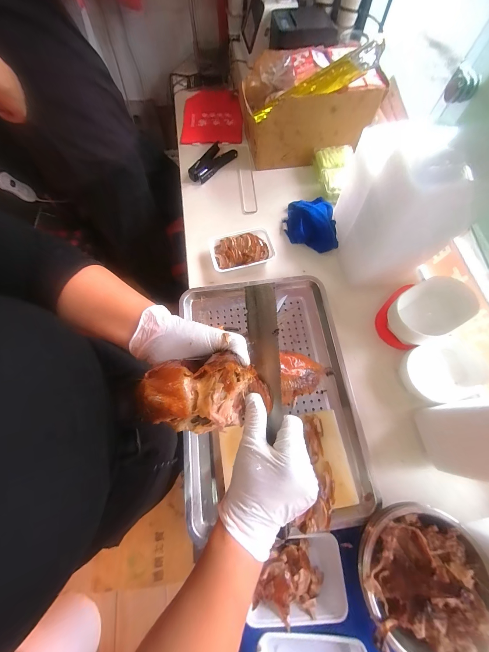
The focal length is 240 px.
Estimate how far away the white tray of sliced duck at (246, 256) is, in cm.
64.1
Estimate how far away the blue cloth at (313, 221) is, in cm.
65.2
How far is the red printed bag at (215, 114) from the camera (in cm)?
85.0
